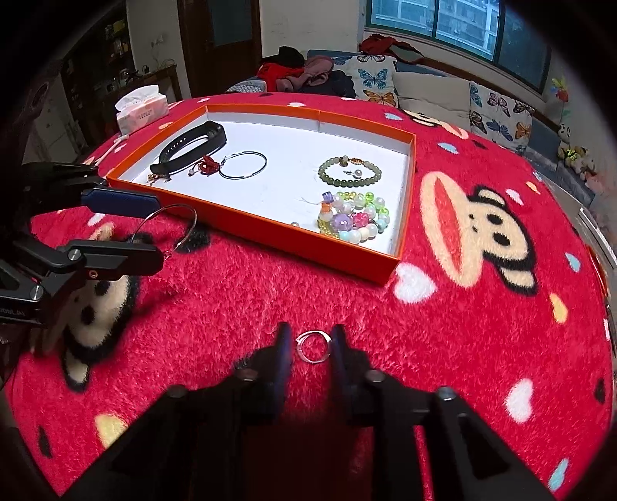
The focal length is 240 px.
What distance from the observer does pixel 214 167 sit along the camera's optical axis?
205 mm

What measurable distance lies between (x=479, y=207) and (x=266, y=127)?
0.879 feet

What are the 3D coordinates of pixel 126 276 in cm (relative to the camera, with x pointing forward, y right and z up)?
(14.2, -14.0, -0.8)

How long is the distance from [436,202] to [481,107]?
1691 millimetres

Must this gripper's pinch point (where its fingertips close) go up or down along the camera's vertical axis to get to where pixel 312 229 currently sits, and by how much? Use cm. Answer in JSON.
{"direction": "up", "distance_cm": 6.3}

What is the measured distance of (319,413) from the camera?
0.329 ft

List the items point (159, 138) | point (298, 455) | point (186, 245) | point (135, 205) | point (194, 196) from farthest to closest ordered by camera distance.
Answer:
point (159, 138) > point (194, 196) > point (186, 245) > point (135, 205) > point (298, 455)

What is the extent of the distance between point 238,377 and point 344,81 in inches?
62.07

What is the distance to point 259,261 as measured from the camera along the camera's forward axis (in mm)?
155

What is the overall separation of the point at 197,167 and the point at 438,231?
0.797 ft

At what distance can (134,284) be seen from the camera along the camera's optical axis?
138 mm

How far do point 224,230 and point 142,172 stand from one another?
0.586ft

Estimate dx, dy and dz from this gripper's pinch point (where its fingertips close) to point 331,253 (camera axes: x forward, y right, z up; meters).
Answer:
(0.008, 0.012, 0.044)

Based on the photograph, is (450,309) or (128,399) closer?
(128,399)

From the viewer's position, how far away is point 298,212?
178mm

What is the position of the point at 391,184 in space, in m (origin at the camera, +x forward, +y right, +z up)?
(0.202, 0.076, 0.076)

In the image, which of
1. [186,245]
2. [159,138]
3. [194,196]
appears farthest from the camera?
[159,138]

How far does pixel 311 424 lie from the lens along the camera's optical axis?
9.6 centimetres

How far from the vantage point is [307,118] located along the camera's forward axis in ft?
0.817

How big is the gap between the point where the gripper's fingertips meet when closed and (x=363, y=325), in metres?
0.030

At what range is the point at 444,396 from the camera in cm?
6.4

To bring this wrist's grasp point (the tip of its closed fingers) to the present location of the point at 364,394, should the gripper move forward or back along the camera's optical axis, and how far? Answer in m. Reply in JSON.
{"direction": "back", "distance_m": 0.056}

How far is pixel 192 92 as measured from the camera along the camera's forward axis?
175.2 centimetres

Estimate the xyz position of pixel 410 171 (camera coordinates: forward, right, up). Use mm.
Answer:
(183, 89, 83)

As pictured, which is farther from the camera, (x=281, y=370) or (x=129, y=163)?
(x=129, y=163)

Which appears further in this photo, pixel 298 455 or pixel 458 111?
pixel 458 111

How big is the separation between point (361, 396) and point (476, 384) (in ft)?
0.291
